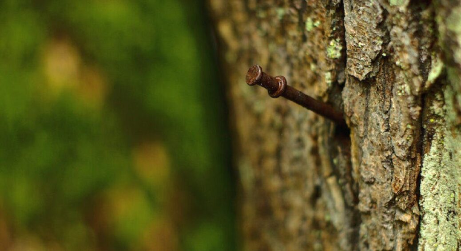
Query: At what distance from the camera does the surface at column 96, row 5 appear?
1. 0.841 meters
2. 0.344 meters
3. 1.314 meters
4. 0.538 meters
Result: 2
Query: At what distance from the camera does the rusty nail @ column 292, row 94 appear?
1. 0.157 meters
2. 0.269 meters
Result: 2
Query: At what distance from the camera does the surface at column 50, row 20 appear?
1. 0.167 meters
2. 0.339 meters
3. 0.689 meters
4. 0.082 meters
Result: 2
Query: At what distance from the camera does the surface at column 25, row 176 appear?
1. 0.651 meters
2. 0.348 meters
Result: 2
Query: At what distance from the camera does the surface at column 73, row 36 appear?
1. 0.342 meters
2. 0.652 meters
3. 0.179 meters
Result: 1
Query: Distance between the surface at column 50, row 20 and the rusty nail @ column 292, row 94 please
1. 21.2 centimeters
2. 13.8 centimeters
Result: 2
